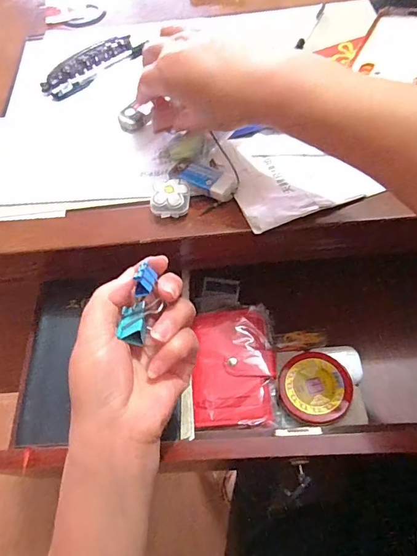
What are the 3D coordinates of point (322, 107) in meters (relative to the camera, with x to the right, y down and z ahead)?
(0.074, -0.111, 0.261)

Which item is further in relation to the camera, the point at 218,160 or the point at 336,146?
the point at 218,160

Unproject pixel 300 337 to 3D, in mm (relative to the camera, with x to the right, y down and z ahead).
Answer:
(106, 69, 463)

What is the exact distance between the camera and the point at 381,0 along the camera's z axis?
20.33 inches

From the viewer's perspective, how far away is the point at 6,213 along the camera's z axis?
0.378 m

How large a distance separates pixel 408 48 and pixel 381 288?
26.2cm

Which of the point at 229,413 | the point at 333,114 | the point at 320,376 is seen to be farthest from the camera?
the point at 320,376

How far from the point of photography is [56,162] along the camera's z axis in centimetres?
41.2

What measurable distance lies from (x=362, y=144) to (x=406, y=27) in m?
0.318

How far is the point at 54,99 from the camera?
1.497 ft

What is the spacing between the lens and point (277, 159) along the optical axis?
1.232 ft

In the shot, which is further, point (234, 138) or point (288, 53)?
point (234, 138)

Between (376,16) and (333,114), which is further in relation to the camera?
(376,16)

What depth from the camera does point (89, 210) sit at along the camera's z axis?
0.376 metres

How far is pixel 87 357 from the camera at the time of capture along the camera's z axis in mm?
260

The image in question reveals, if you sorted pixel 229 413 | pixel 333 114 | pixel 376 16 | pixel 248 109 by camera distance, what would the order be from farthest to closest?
1. pixel 376 16
2. pixel 229 413
3. pixel 248 109
4. pixel 333 114

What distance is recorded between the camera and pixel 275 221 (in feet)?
1.110

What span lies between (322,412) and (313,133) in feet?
0.872

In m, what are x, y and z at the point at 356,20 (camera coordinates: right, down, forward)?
(0.179, -0.312, 0.487)

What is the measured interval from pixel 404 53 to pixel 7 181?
1.434 feet

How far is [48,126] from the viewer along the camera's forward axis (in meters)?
0.437

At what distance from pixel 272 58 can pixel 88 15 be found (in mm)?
407

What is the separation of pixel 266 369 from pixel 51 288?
0.769 feet
